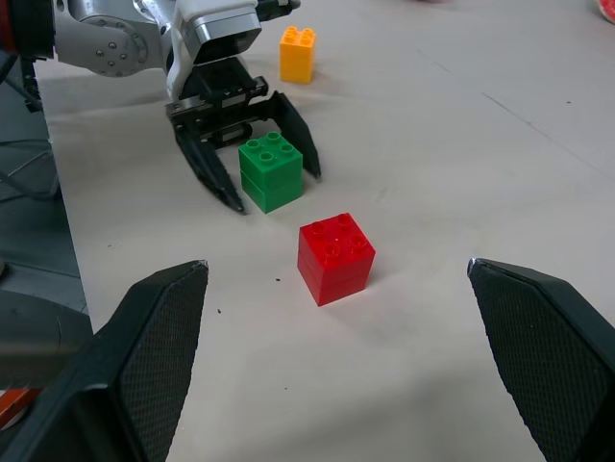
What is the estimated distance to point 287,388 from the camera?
0.18 m

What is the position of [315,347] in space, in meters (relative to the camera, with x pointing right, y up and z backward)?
(0.006, -0.059, -0.193)

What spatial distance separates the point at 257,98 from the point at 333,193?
0.365 feet

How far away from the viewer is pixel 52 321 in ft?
1.38

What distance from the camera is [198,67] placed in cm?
25.3

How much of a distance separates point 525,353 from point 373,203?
7.47 inches

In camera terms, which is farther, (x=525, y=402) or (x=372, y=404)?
(x=372, y=404)

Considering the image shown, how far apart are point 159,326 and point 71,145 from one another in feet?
0.94

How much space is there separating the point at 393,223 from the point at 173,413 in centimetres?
19.8

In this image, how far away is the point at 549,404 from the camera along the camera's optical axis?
0.07 m

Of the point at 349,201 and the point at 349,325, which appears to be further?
the point at 349,201

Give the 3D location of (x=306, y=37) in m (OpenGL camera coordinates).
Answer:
(0.002, 0.174, -0.342)

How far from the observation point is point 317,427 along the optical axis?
6.52 inches

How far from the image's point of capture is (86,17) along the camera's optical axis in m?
0.25

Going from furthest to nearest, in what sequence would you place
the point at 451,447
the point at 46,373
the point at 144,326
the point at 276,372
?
the point at 46,373 → the point at 276,372 → the point at 451,447 → the point at 144,326

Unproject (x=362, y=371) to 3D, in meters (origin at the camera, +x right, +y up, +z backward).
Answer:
(0.028, -0.068, -0.184)

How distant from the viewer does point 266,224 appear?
0.25 m

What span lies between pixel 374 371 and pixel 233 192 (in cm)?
13.8

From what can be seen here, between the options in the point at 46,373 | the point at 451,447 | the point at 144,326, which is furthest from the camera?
the point at 46,373

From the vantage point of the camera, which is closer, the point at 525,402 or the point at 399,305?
the point at 525,402

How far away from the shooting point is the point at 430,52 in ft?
1.40

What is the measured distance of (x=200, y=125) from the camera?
0.878ft

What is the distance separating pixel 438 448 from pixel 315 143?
0.730 ft
